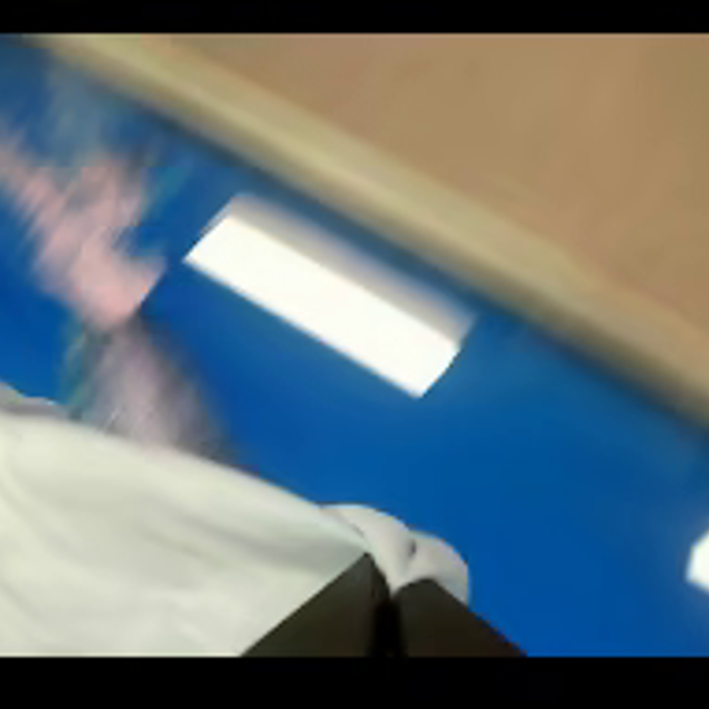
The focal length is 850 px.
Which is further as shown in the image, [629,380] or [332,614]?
[629,380]

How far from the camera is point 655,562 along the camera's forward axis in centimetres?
61.2

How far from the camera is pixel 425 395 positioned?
678mm

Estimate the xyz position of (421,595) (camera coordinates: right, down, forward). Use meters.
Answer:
(0.011, 0.040, 0.140)

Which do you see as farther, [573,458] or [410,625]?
[573,458]

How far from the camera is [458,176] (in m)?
0.748

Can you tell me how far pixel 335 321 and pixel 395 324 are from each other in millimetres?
50

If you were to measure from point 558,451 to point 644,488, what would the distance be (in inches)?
2.60

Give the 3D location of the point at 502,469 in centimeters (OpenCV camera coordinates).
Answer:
(11.3, 8.8, 64.8)

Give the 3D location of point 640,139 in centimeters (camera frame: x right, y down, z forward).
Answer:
(24.1, -18.2, 74.1)

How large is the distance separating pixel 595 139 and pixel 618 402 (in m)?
0.238

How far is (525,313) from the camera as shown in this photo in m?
0.687

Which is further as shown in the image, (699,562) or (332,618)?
(699,562)

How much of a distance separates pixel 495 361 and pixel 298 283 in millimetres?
177

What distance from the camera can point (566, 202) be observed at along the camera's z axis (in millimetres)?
727

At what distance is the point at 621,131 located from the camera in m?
0.745

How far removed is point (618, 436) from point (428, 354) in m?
0.157

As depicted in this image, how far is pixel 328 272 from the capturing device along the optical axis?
0.720 meters

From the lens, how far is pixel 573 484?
0.638 m

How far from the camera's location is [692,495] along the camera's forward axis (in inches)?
24.61
